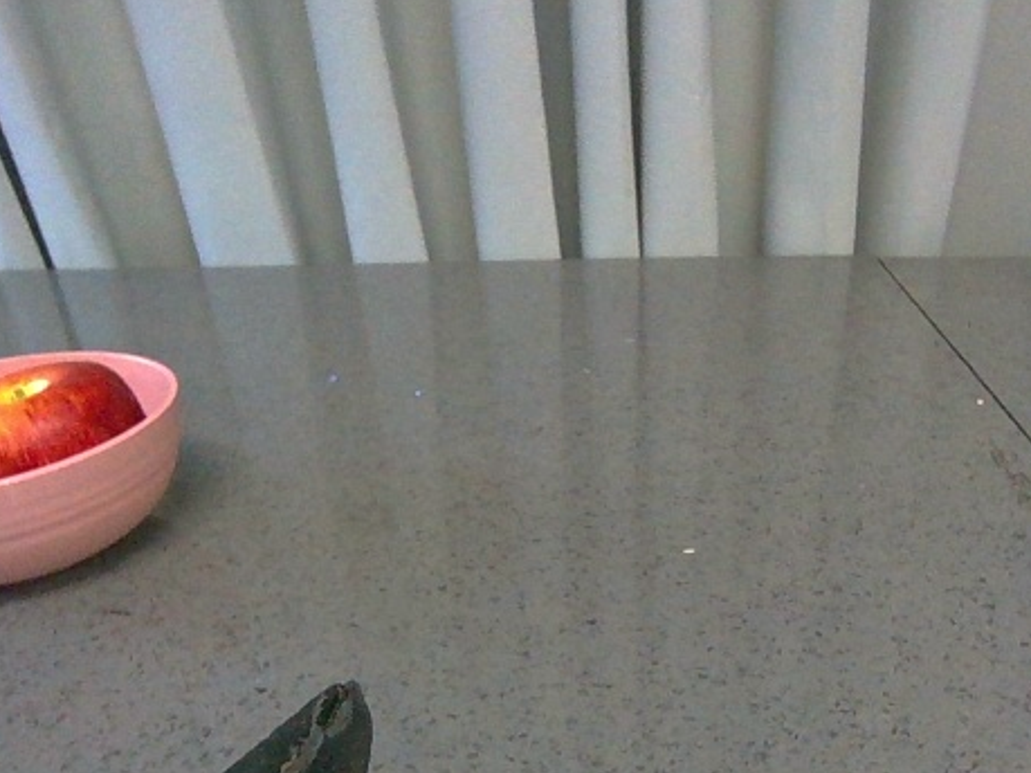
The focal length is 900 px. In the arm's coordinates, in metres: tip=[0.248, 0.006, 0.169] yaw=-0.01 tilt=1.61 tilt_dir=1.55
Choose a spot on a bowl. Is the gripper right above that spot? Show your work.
Bowl: pixel (25, 517)
Spot straight below the gripper: below the image
Gap right in the image ≈ -0.214 m
Gap up in the image ≈ 0.183 m
Image right, in the arm's axes = (cos(yaw), sin(yaw)) = (cos(-0.01), sin(-0.01)) = (1.000, -0.010)
Image up, in the arm's axes = (-sin(yaw), cos(yaw)) = (0.010, 1.000)
Move = gap right × image right + gap up × image up = -0.214 × (1.000, -0.010) + 0.183 × (0.010, 1.000) = (-0.212, 0.185) m
Target = tip + move = (0.248, 0.006) + (-0.212, 0.185) = (0.036, 0.191) m
Distance to move = √((-0.212)² + 0.185²) = 0.281 m
Lined up (within 0.02 m)? 0.281 ≥ 0.02, so no
